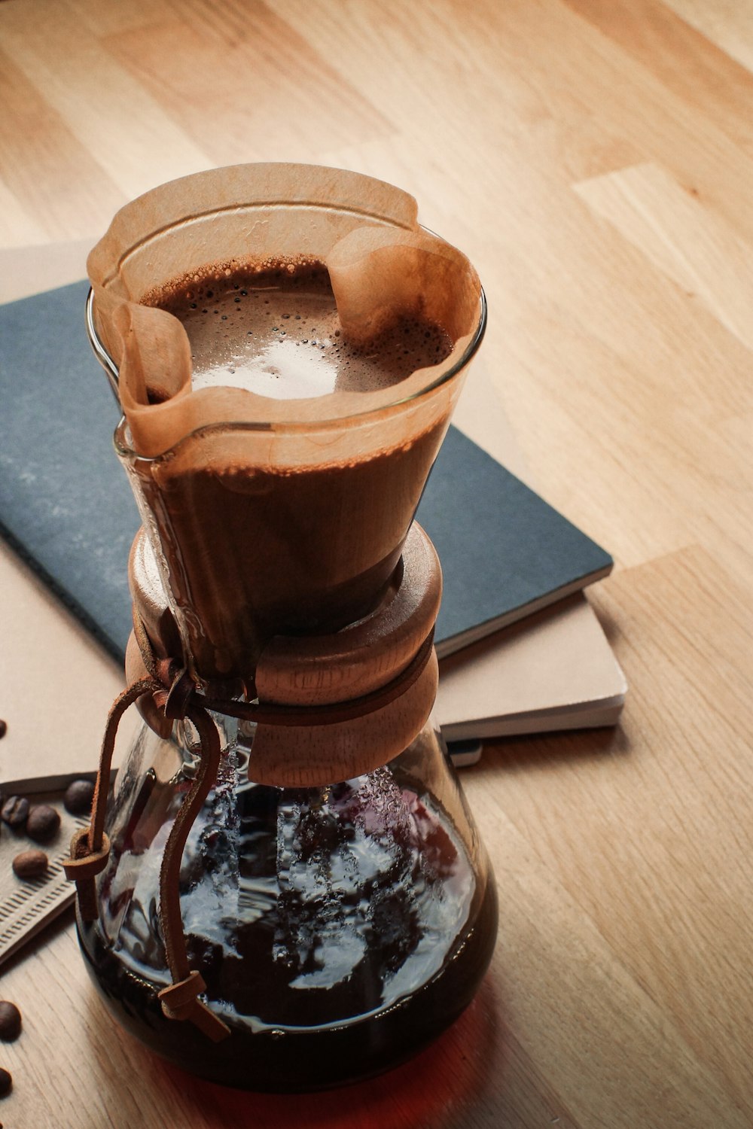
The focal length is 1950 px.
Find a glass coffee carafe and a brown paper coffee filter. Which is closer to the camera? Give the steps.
Glass coffee carafe: at (280, 695), depth ≈ 50.8 cm
Brown paper coffee filter: at (269, 458), depth ≈ 45.4 cm
Depths: 45.4 < 50.8
Answer: brown paper coffee filter
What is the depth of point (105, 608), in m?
0.717
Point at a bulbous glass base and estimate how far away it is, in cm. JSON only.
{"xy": [298, 916], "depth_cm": 57.6}
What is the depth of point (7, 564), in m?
0.753
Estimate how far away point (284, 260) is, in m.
0.517
